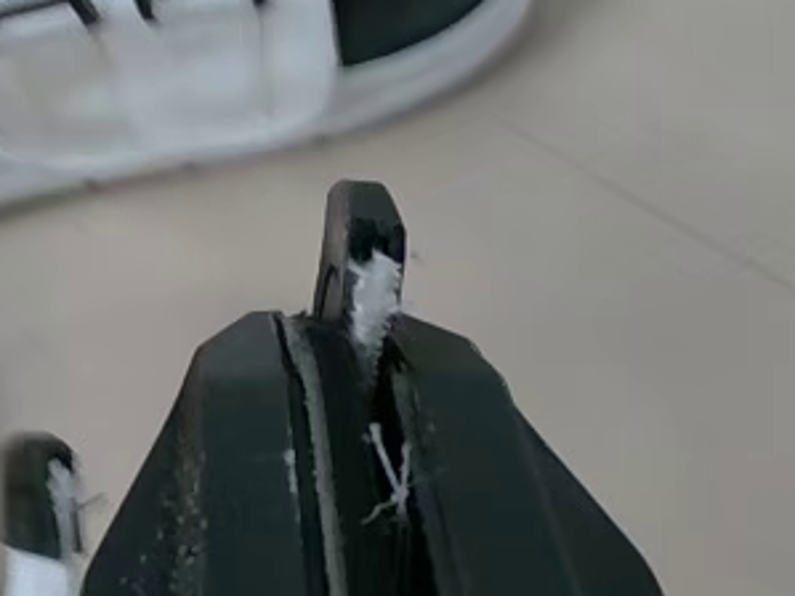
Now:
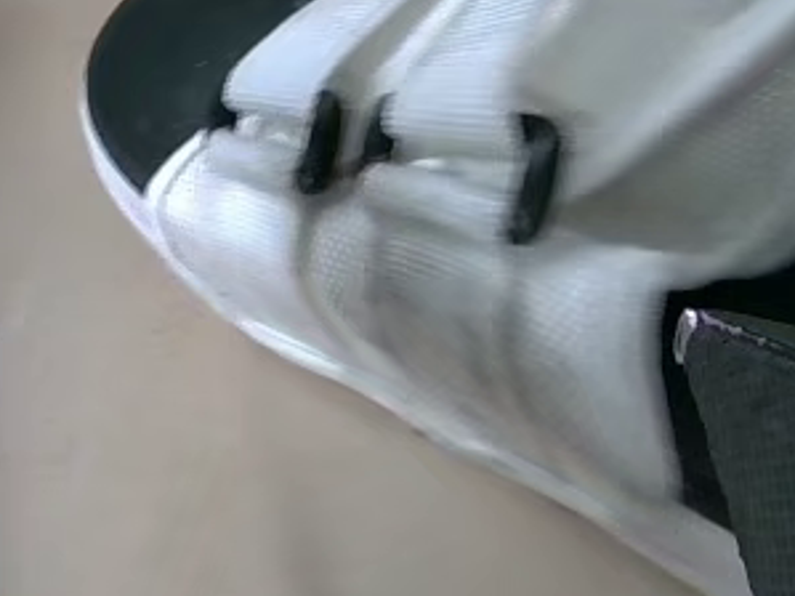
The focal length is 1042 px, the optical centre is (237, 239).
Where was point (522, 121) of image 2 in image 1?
moved
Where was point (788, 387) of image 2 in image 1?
on the gripper
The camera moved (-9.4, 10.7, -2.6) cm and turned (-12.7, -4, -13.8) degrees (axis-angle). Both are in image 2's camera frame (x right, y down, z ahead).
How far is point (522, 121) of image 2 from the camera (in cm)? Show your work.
In image 1: it moved, so can't triangulate
Depth by eye ≈ 11.8 cm
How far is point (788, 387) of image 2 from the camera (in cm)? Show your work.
In image 1: it moves with the camera, so can't triangulate
Depth by eye ≈ 8.3 cm
